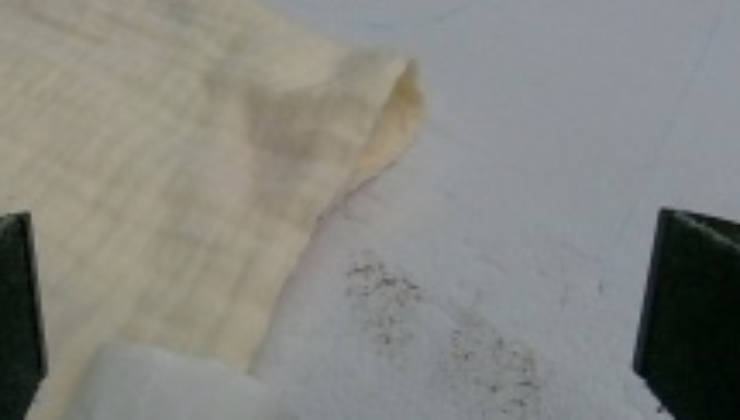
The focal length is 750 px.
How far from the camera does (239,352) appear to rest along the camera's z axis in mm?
156

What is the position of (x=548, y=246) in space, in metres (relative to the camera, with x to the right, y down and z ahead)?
(0.042, 0.009, 0.189)

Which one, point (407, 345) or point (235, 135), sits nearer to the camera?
point (407, 345)

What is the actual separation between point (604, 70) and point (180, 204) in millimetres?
137

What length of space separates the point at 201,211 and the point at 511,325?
77 mm

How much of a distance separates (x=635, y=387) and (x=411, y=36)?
127 mm

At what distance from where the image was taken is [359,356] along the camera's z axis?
0.161 meters

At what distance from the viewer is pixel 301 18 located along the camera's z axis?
0.791 ft

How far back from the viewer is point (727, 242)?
8.8 centimetres

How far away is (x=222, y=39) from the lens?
0.222m

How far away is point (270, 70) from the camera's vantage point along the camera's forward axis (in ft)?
0.703

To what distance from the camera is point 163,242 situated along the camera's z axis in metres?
0.174

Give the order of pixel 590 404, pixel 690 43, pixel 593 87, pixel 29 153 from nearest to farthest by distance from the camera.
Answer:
pixel 590 404 < pixel 29 153 < pixel 593 87 < pixel 690 43

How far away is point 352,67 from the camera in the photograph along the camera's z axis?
207 mm

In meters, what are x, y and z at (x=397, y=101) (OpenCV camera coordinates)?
(0.007, -0.029, 0.208)

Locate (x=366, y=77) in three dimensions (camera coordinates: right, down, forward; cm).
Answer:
(-0.2, -3.4, 19.5)

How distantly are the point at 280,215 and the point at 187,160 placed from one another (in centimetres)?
3.2

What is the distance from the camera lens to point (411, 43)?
0.785 feet

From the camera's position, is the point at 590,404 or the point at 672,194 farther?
the point at 672,194

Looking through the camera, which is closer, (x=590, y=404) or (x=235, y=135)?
(x=590, y=404)

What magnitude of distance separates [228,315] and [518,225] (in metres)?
0.076

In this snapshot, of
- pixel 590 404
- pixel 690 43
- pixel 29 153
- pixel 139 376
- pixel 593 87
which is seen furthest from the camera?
pixel 690 43

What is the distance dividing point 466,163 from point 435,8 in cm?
7.2
